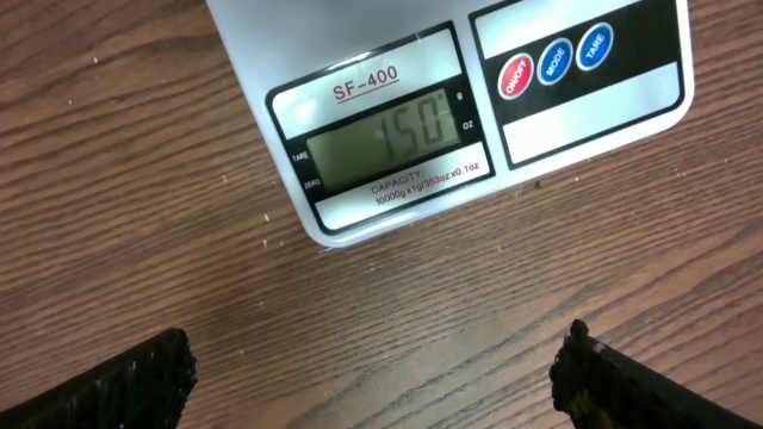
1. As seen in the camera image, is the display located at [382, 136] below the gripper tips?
no
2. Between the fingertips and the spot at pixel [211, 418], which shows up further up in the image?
the fingertips
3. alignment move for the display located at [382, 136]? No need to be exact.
right 0 mm, up 37 mm
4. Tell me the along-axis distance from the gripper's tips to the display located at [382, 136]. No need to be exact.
approximately 65 mm
